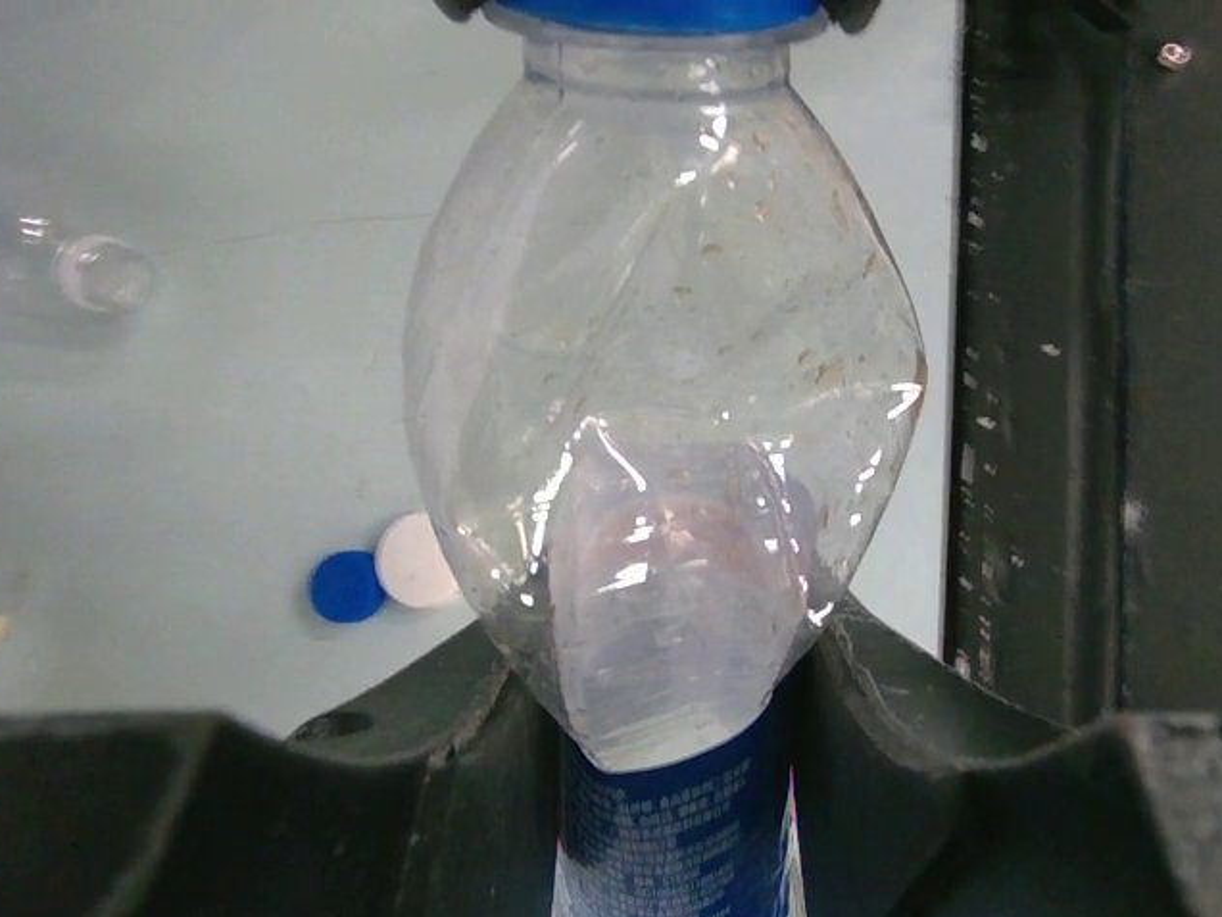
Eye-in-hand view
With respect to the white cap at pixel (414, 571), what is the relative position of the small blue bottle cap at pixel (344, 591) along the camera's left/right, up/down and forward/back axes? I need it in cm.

3.0 centimeters left, then 0.8 centimeters down, then 0.4 centimeters forward

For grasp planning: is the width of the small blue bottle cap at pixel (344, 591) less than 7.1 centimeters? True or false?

true

